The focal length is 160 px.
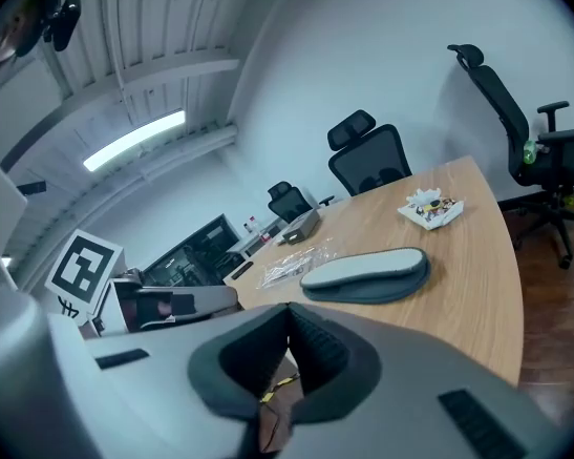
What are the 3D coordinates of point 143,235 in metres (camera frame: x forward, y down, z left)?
(2.206, 0.110, 2.479)

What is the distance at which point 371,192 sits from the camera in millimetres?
743

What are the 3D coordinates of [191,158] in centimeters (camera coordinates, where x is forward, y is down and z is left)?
(225.5, -116.6, 156.3)

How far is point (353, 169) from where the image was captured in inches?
41.79

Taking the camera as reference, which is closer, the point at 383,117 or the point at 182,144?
the point at 383,117

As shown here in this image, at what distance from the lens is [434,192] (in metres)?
0.286

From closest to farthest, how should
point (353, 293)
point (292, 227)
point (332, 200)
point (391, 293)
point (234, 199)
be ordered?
point (391, 293)
point (353, 293)
point (292, 227)
point (332, 200)
point (234, 199)

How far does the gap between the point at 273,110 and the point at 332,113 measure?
83.4 cm

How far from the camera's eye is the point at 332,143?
3.469 feet

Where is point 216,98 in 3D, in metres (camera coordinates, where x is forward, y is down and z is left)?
(2.058, -2.158, 1.163)

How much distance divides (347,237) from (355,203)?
33.9 cm

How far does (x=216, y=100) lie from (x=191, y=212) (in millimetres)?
2001

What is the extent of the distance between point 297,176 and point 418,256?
2.104 meters

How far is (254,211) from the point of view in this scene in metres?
3.092

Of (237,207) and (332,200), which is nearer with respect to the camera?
(332,200)

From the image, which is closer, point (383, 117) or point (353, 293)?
point (353, 293)

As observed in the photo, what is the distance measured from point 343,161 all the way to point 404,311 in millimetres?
1113

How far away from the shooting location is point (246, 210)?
3.035m

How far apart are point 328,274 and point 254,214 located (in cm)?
287.3

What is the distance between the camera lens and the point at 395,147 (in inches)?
34.02

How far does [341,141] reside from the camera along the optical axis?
1.035 meters

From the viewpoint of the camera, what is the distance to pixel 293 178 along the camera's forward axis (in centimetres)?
223.5

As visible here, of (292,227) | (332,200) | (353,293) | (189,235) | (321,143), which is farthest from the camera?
(189,235)
